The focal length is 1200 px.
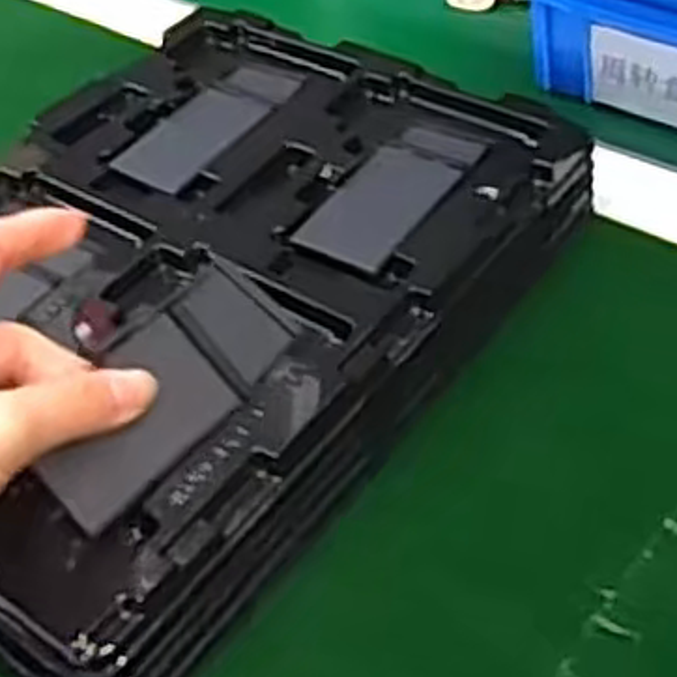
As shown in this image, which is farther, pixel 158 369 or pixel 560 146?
pixel 560 146

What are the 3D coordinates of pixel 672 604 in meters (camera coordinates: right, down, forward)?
(0.101, 0.079, 0.376)

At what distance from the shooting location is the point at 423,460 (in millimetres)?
424

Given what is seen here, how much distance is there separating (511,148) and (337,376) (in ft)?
0.44

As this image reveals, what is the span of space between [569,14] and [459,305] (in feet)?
0.60

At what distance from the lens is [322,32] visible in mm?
1214

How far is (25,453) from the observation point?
1.112 ft

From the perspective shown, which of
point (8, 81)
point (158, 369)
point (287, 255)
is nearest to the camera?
point (158, 369)

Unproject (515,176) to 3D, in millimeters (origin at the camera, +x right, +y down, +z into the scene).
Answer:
(68, -62, 457)

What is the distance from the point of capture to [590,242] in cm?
49.1

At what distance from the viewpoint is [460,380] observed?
44.4 cm

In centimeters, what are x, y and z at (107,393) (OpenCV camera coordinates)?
(-6.8, 1.5, 36.9)

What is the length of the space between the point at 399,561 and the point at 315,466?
0.04m

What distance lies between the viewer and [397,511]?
0.41 metres

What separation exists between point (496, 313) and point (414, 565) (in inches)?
4.21

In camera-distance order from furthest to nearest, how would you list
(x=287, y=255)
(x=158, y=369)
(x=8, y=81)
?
(x=8, y=81)
(x=287, y=255)
(x=158, y=369)

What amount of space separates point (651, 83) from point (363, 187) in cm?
15.7

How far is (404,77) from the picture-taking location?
0.52 meters

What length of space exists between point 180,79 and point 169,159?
61 mm

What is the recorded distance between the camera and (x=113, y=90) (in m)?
0.54

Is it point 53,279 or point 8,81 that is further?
point 8,81

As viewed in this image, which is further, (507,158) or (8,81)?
(8,81)

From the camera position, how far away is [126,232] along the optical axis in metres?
0.47
